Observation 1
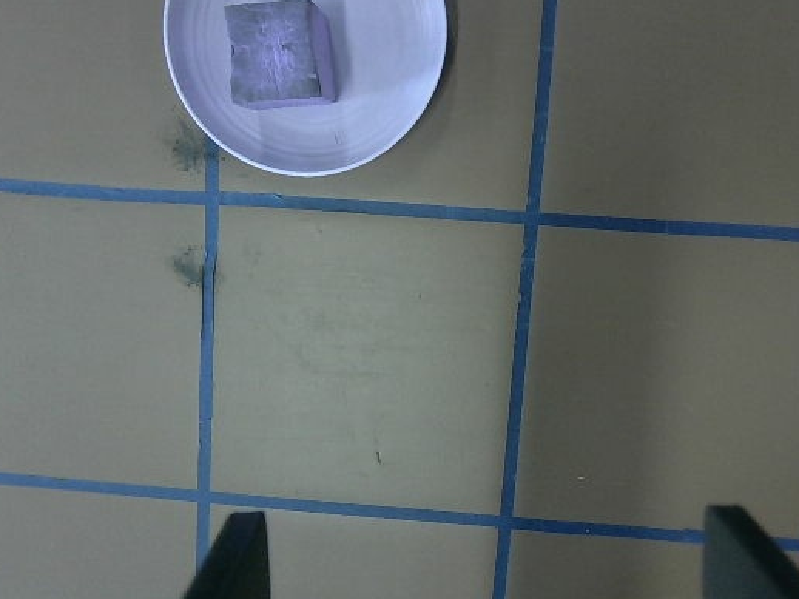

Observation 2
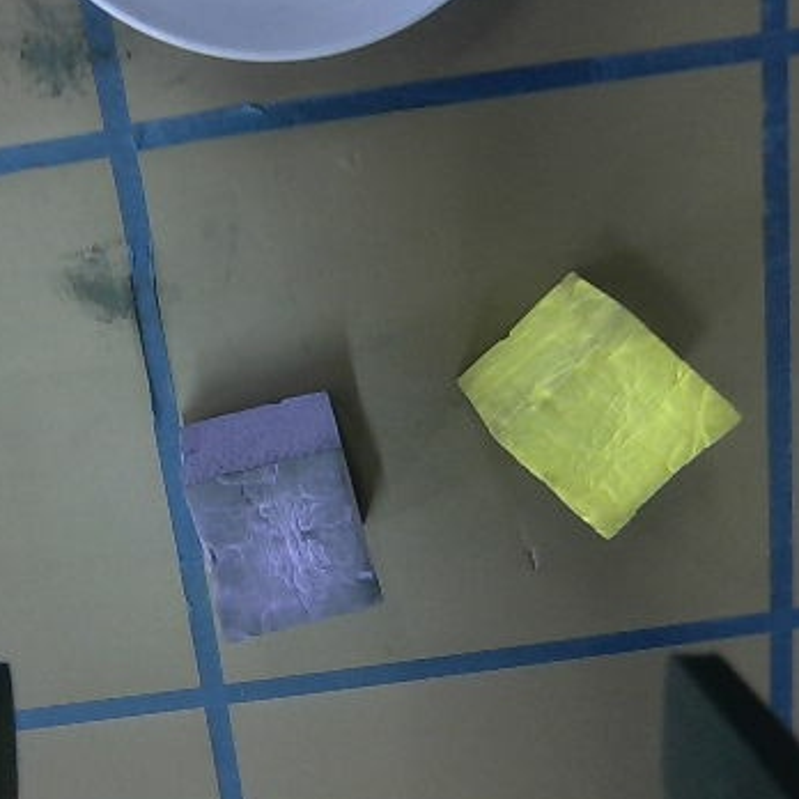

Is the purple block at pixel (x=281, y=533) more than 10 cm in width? No.
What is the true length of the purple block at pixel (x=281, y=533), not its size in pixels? 8.1 cm.
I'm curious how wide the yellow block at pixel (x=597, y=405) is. 7.8 cm.
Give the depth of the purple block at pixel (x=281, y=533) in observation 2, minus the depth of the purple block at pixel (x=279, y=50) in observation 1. -9.4 cm.
